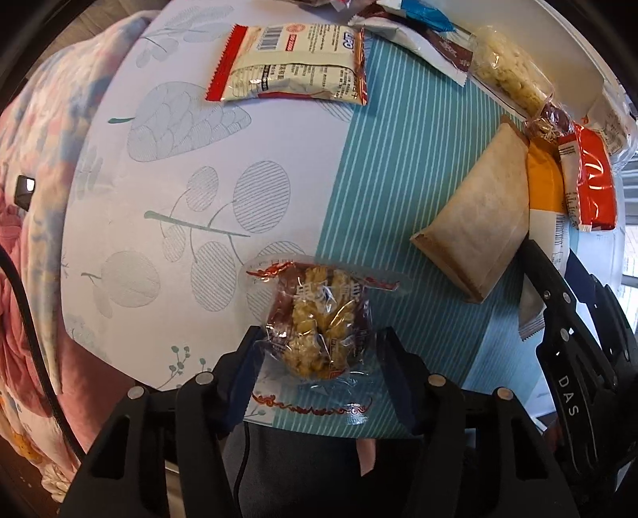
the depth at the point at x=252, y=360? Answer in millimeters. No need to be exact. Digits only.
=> 92
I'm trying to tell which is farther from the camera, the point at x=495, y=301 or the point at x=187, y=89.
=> point at x=495, y=301
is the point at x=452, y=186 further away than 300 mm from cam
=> no
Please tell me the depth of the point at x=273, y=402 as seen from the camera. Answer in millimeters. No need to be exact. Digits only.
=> 124
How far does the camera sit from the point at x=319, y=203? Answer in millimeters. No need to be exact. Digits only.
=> 110
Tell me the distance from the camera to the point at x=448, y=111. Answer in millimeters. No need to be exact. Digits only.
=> 107
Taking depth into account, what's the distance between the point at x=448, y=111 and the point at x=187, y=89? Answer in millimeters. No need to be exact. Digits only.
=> 150
